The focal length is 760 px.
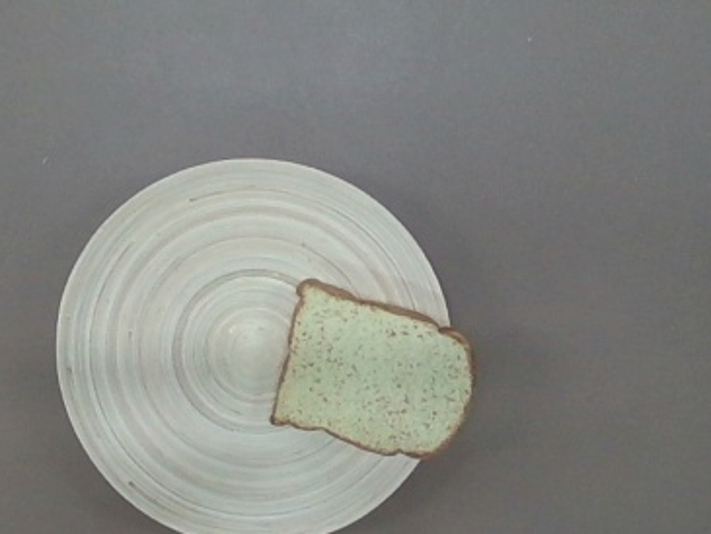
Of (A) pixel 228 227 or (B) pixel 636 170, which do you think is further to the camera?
(B) pixel 636 170

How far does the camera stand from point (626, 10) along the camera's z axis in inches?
22.98

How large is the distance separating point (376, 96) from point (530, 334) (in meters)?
0.220

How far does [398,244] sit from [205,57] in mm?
198

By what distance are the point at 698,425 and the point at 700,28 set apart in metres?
0.305

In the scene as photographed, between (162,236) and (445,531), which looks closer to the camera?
(162,236)

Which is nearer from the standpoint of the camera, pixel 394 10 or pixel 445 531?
pixel 394 10

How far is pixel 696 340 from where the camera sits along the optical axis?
0.620m

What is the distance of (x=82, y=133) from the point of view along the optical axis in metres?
0.566

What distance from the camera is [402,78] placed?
579 millimetres

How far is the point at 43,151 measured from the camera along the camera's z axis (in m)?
0.565

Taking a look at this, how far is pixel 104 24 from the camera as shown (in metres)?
0.557

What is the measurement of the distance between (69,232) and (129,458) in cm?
18.3

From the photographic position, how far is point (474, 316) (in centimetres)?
60.7

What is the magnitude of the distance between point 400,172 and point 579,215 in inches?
5.56

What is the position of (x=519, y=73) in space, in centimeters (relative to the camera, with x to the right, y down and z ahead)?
(11.8, -14.0, 58.4)

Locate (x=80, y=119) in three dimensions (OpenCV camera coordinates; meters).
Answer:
(-0.207, -0.111, 0.565)

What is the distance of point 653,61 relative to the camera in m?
0.590

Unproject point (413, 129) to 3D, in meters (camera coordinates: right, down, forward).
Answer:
(0.042, -0.101, 0.584)

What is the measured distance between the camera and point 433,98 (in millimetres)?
582

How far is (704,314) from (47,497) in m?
0.554
